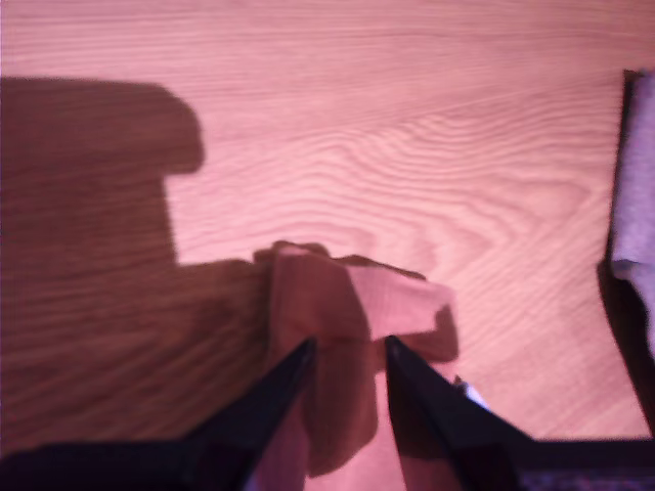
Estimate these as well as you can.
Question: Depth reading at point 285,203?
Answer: 17.2 centimetres, roughly.

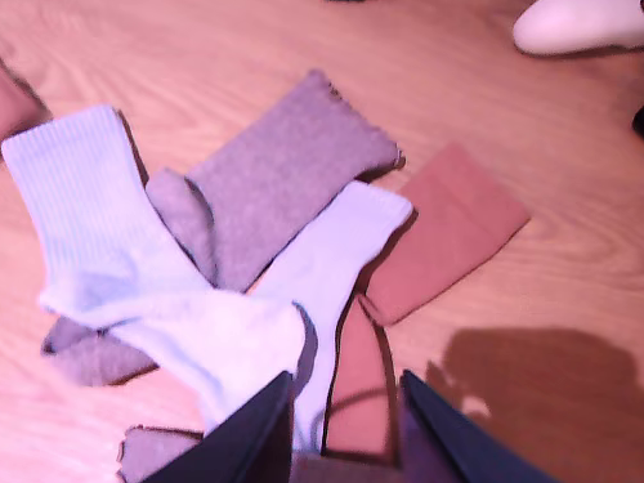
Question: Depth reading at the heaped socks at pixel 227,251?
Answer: 34.4 centimetres, roughly.

